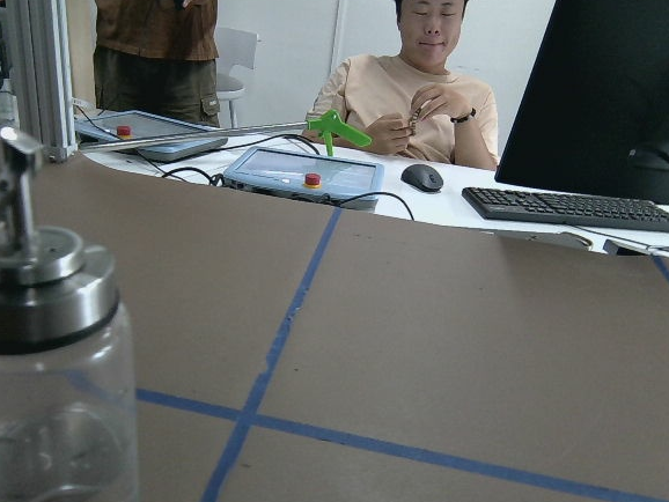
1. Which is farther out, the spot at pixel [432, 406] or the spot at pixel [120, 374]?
the spot at pixel [432, 406]
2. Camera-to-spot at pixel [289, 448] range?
around 33.1 cm
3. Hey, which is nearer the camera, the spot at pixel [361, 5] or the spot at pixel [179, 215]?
the spot at pixel [179, 215]
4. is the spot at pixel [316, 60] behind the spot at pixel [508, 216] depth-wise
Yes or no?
yes
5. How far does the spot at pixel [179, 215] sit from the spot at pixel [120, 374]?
around 45.7 cm
